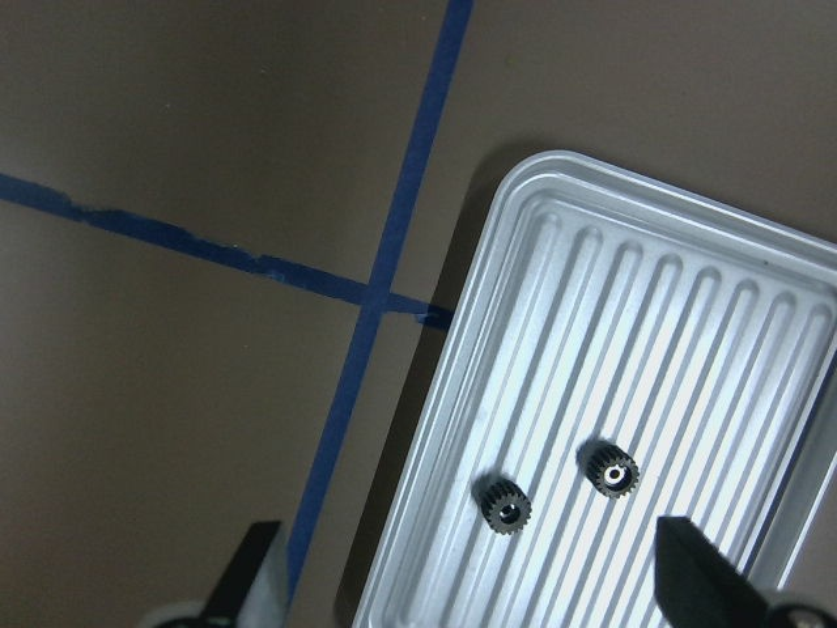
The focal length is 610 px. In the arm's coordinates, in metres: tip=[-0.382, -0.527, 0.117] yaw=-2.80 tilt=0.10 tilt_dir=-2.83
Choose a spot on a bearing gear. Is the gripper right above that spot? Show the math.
Bearing gear: at (504, 504)
Where the gripper would land: (423, 417)
Gap right in the picture ~ 0.035 m
Gap up in the picture ~ -0.041 m
Picture right, in the arm's axes = (cos(yaw), sin(yaw)) = (cos(-2.80), sin(-2.80)) = (-0.942, -0.335)
Picture up, in the arm's axes = (-sin(yaw), cos(yaw)) = (0.335, -0.942)
Move = gap right * picture right + gap up * picture up = 0.035 * (-0.942, -0.335) + (-0.041) * (0.335, -0.942) = (-0.047, 0.027) m
Goal = tip + move = (-0.382, -0.527) + (-0.047, 0.027) = (-0.429, -0.500) m
Length of the move = sqrt((-0.047)**2 + 0.027**2) = 0.054 m
Lined up (within 0.02 m)? 0.054 >= 0.02, so no
